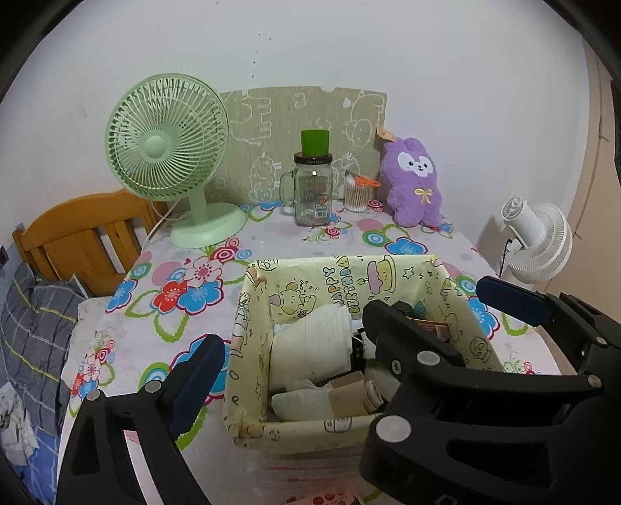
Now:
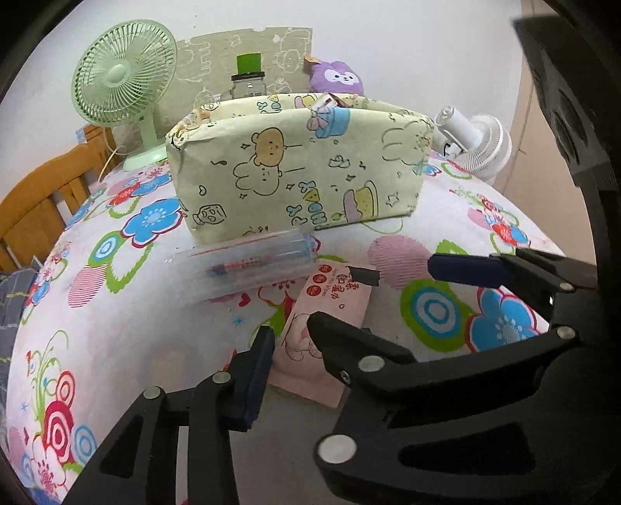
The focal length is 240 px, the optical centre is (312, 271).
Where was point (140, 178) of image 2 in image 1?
[187, 273]
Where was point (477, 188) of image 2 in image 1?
[527, 350]
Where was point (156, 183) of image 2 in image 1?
[205, 296]
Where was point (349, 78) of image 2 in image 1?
[424, 166]
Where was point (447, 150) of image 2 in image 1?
[508, 246]
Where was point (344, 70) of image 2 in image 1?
[418, 152]
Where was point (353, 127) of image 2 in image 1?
hidden
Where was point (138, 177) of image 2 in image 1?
[186, 270]
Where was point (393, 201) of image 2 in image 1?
hidden
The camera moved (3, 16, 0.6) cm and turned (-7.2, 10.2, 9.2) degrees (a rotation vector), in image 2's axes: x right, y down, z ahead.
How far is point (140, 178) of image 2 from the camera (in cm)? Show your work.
Match in image 1: (187, 273)
Lens distortion: too large to triangulate
Depth by eye ≈ 31.2 cm
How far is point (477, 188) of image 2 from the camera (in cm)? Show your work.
Match in image 1: (527, 350)
Lens distortion: too large to triangulate
Depth by eye ≈ 28.5 cm
